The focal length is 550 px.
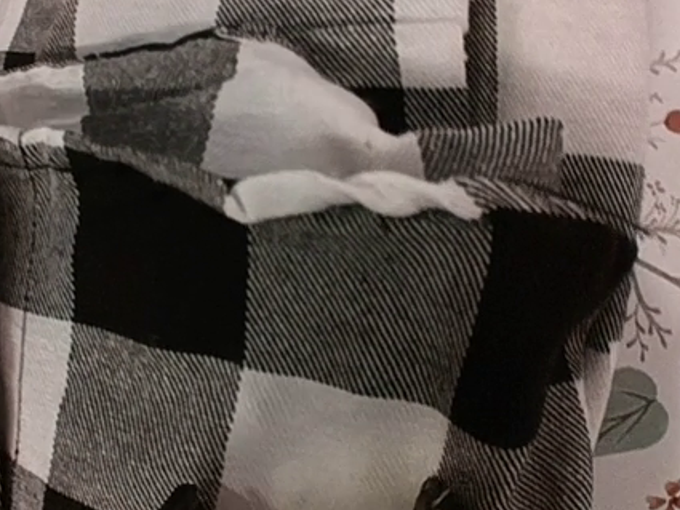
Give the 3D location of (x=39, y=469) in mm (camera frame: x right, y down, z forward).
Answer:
(-65, 48, 100)

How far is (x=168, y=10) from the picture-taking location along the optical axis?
0.11 m

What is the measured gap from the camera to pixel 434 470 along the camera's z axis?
8.8cm

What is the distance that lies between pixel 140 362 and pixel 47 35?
113 millimetres

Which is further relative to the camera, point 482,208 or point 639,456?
point 639,456

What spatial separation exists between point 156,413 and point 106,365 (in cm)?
1.4

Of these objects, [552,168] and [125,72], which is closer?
[552,168]

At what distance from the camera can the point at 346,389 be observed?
9.0 centimetres

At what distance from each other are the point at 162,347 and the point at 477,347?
2.19 inches

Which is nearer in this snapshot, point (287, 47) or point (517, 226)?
point (517, 226)

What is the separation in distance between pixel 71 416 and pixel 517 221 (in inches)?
3.64

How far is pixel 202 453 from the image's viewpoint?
9.4cm

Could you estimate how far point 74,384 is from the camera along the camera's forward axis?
10.0cm

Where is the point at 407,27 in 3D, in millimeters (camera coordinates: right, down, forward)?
(13, -42, 96)

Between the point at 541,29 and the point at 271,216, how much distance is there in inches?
2.56

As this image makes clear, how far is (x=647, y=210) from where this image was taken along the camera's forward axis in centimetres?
10.4

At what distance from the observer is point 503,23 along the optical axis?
0.10 meters

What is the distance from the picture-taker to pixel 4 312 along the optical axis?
0.346 feet

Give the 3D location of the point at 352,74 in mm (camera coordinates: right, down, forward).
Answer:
(3, -34, 100)

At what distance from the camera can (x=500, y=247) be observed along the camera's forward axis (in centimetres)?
8.3

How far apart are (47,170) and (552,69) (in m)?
0.10
